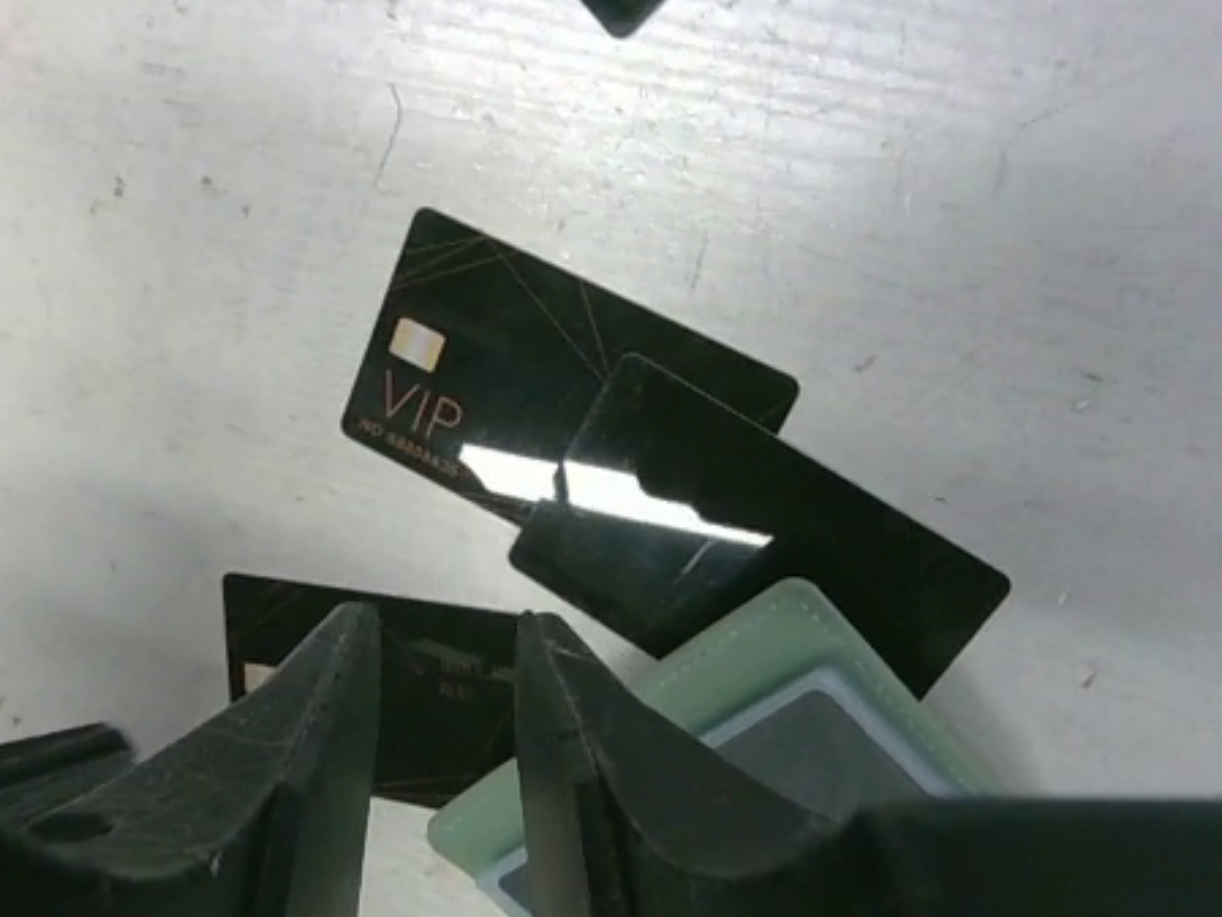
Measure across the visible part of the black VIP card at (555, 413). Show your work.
True size: about 5.2 cm
Edges: (507, 518), (612, 294)
Size in the image = sqrt((612 - 507)^2 + (518 - 294)^2) = 247 px
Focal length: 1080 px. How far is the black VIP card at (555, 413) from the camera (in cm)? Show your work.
Depth = focal length * true size / size in the image = 1080 * 5.2 / 247 = 22.7 cm
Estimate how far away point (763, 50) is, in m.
0.189
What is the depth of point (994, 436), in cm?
19.2
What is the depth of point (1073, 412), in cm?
18.7
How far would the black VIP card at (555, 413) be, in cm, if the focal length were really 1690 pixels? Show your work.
Depth = focal length * true size / size in the image = 1690 * 5.2 / 247 = 35.6 cm
